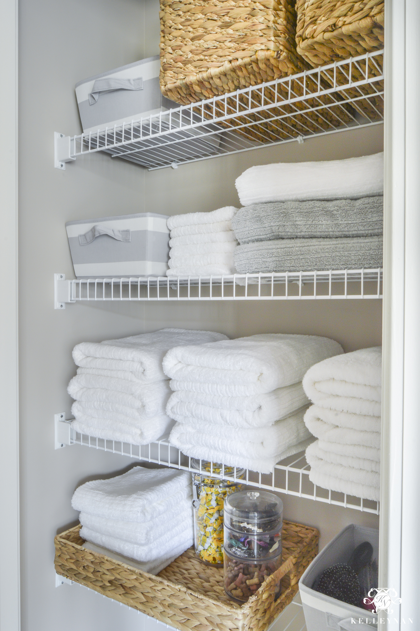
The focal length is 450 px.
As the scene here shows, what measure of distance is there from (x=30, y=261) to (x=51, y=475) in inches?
21.2

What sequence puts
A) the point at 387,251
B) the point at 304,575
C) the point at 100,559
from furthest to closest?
the point at 100,559, the point at 304,575, the point at 387,251

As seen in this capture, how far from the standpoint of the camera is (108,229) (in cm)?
107

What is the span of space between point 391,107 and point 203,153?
75 cm

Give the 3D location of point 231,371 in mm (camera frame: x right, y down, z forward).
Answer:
(42, 110, 876)

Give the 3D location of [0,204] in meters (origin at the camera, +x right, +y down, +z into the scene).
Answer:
(-0.46, -0.24, 0.99)

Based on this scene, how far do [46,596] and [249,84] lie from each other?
1.27 metres

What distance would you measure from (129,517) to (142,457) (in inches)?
5.1

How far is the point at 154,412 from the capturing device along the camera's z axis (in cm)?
102

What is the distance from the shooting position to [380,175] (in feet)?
2.52

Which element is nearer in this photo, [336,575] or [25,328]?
[336,575]

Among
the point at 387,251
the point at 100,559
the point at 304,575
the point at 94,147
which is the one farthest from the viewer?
the point at 94,147

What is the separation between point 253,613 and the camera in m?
0.85

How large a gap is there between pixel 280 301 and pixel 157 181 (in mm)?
561

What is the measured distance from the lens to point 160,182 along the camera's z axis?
1393mm

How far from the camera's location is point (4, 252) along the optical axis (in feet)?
3.28

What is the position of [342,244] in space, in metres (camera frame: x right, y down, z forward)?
(0.23, -0.13, 0.80)

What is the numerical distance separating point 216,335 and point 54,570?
2.36ft

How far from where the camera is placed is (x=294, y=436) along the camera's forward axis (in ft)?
2.91

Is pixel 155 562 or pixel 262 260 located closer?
pixel 262 260

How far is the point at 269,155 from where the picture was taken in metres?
1.18

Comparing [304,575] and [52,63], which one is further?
[52,63]

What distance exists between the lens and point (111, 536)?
3.51 ft
